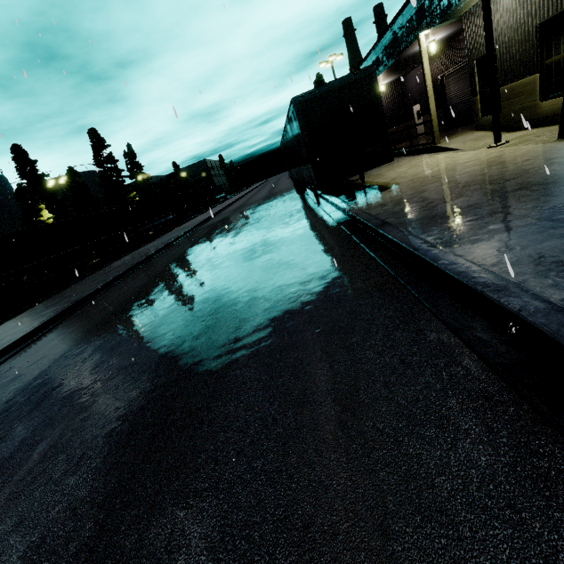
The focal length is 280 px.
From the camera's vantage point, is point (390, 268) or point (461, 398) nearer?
point (461, 398)

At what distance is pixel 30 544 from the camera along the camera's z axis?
2.48m

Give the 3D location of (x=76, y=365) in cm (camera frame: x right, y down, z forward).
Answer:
(-434, 176, 602)

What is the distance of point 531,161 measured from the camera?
6.60 m

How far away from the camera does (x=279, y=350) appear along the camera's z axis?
3.81m

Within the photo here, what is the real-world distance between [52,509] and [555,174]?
344 inches

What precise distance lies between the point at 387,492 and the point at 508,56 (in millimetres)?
16521

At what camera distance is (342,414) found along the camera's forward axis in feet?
8.34

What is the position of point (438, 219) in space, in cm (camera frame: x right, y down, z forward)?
(294, -118, 536)

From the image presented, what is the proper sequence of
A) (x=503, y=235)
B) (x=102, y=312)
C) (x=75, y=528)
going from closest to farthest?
(x=75, y=528)
(x=503, y=235)
(x=102, y=312)

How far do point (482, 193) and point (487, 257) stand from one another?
312 cm

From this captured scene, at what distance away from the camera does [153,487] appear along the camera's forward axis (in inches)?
101

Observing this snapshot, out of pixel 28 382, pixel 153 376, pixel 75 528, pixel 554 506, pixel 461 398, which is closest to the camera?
pixel 554 506

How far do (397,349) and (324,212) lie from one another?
367 inches

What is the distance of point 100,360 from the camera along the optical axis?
18.9ft

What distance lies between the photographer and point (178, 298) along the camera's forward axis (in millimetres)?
7849

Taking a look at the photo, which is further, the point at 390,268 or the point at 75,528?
the point at 390,268

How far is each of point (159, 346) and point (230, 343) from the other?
1.76 m

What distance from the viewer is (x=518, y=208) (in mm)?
4506

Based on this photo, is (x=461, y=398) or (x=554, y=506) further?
(x=461, y=398)

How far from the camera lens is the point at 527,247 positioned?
11.2 ft

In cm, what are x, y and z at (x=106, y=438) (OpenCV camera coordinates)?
(-213, 189, 344)

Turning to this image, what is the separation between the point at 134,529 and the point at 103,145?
60.5 metres
